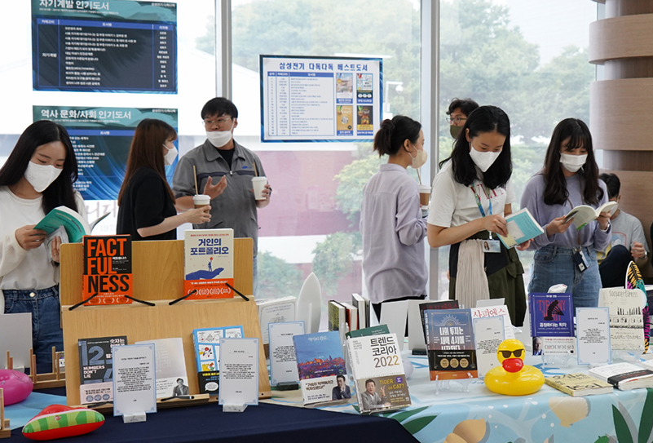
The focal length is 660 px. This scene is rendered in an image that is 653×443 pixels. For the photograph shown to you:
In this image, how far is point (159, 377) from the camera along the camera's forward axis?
5.99ft

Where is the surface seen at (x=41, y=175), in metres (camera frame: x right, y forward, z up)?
(-1.03, 2.40, 0.17)

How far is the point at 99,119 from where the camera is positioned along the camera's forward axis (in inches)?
156

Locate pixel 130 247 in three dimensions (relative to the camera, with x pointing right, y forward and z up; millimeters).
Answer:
(-560, 1898, -74)

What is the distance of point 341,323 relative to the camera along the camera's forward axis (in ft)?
6.62

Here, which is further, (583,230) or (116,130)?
(116,130)

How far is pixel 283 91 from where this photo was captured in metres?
4.28

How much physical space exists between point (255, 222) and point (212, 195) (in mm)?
328

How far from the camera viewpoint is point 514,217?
8.50ft

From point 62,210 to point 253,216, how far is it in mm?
1554

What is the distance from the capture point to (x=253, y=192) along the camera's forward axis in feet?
11.9

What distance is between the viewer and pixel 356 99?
4.42 meters

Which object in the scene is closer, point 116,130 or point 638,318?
point 638,318

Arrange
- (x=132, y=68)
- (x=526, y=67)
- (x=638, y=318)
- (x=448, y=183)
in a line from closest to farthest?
(x=638, y=318), (x=448, y=183), (x=132, y=68), (x=526, y=67)

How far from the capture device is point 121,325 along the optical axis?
189 cm

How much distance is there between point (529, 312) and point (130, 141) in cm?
273

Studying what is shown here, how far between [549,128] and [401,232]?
86.8 inches

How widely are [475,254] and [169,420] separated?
1.50 meters

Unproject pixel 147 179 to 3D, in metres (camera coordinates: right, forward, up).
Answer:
(-0.84, 3.09, 0.19)

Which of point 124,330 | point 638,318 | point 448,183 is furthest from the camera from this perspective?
point 448,183

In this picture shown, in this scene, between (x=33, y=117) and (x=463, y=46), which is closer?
(x=33, y=117)

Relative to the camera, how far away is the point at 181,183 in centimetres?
358

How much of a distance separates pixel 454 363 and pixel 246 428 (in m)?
0.63
